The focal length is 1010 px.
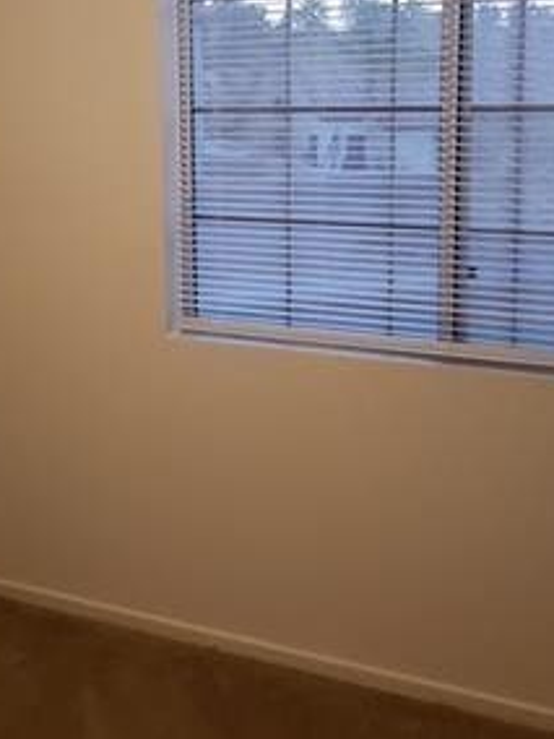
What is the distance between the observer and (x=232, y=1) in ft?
7.97

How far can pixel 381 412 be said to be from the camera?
8.05ft

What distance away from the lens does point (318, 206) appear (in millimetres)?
2460

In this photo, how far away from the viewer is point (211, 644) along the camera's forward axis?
9.11ft

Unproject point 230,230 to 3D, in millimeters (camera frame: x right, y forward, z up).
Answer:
(-121, 2585, 362)

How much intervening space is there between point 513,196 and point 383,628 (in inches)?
43.2

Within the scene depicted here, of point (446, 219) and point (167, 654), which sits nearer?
point (446, 219)

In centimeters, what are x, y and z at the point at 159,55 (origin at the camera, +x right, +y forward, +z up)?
(-30, 246, 79)

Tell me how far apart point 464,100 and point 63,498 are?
1.56 metres

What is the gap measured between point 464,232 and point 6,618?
1.67 m

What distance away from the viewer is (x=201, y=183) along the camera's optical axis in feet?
8.46

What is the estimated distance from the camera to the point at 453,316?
238 centimetres

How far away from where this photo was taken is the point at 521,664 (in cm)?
246

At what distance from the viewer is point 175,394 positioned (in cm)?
267

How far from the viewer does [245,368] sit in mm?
2573

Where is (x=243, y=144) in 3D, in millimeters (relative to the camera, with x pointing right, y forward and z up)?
(-85, 2504, 571)

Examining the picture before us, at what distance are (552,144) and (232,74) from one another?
814 mm

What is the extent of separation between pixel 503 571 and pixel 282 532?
0.55 metres

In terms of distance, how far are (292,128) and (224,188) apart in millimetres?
249
